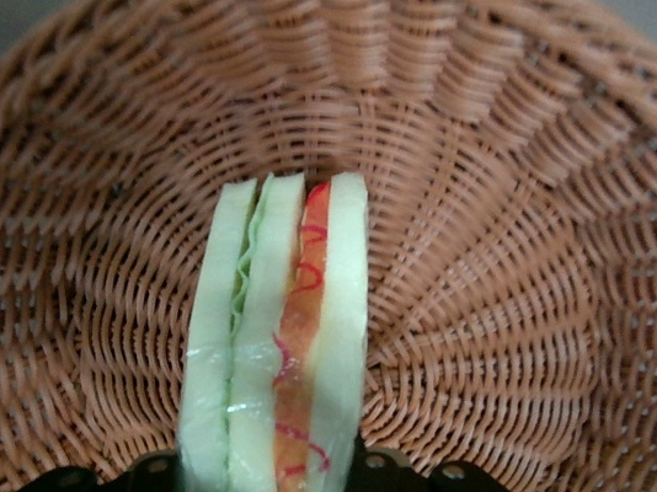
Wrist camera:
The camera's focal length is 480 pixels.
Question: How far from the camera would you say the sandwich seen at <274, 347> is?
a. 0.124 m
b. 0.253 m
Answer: a

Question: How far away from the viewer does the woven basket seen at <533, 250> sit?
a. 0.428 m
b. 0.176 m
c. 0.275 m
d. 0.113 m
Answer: b

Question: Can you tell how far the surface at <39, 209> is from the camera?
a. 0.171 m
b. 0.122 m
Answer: a

